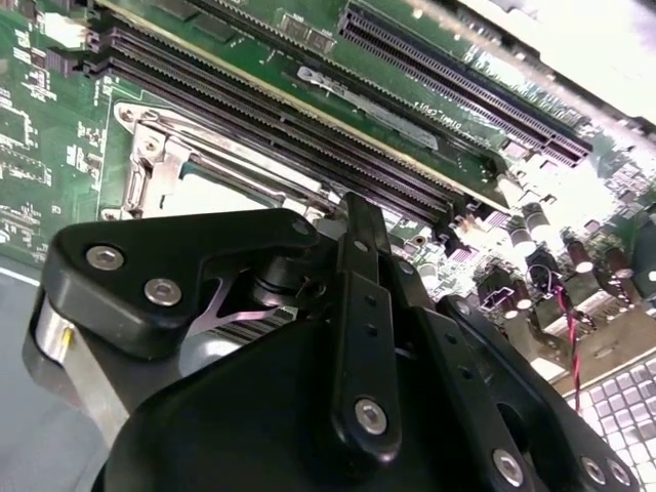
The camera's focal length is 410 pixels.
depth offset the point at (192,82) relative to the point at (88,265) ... 6.9 cm
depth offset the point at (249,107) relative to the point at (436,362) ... 5.5 cm
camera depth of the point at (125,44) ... 13.1 cm
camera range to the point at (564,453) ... 8.2 cm
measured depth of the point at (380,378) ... 7.3 cm
